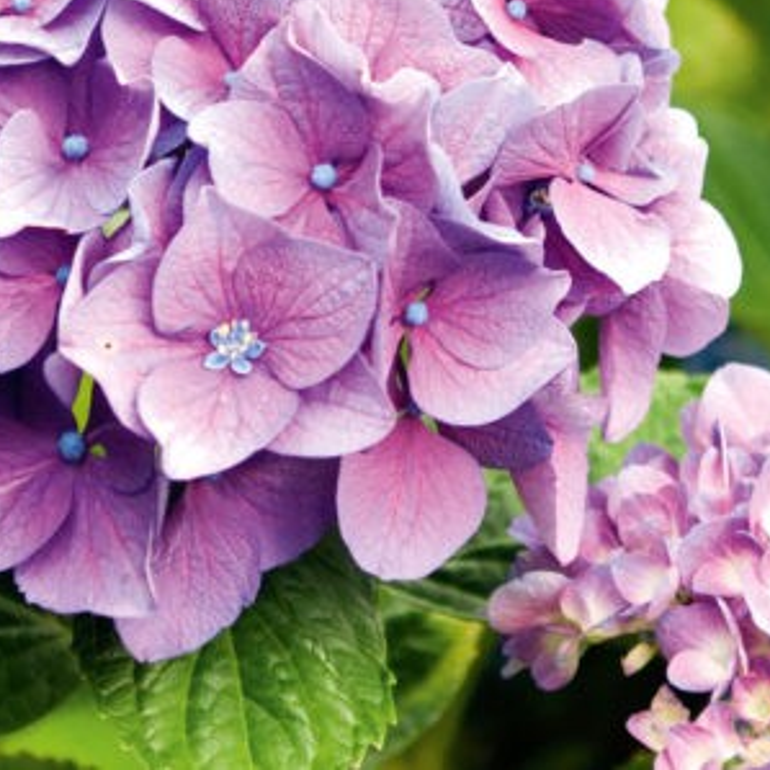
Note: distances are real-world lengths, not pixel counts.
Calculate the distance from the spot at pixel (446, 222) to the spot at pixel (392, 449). 0.034 m.
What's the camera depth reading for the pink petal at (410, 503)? 0.478 m.
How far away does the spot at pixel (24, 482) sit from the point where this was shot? 0.482 m.
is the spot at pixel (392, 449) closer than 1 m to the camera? Yes.
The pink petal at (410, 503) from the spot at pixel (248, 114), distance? 0.060 m.
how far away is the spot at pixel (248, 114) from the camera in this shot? 0.465 m.
